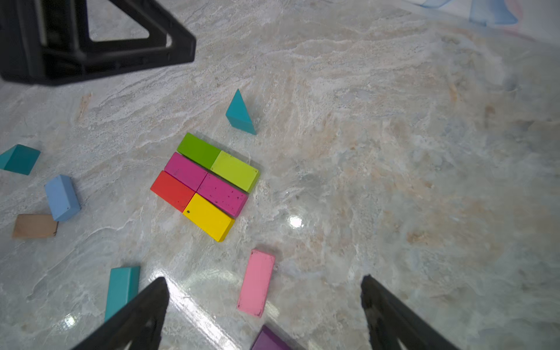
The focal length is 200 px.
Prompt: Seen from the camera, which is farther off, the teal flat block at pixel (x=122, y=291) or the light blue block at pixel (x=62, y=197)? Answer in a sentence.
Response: Comparing how far the teal flat block at pixel (x=122, y=291) and the light blue block at pixel (x=62, y=197) are from the camera, the farther is the light blue block.

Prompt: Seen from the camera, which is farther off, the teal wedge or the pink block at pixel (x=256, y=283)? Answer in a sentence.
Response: Comparing how far the teal wedge and the pink block at pixel (x=256, y=283) are from the camera, the farther is the teal wedge.

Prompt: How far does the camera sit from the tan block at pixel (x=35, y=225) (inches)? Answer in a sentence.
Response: Looking through the camera, the tan block at pixel (x=35, y=225) is about 10.8 inches away.

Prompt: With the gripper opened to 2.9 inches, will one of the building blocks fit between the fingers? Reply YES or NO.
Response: YES

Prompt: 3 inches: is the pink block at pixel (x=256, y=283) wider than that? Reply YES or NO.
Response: NO

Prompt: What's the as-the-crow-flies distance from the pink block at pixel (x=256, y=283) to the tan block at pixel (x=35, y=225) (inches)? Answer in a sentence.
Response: The pink block at pixel (x=256, y=283) and the tan block at pixel (x=35, y=225) sit about 12.6 inches from each other.

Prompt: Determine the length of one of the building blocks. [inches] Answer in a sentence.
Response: Measured end to end, the building blocks are approximately 2.5 inches.

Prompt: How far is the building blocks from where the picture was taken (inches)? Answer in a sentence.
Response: The building blocks have a depth from the camera of 10.3 inches.

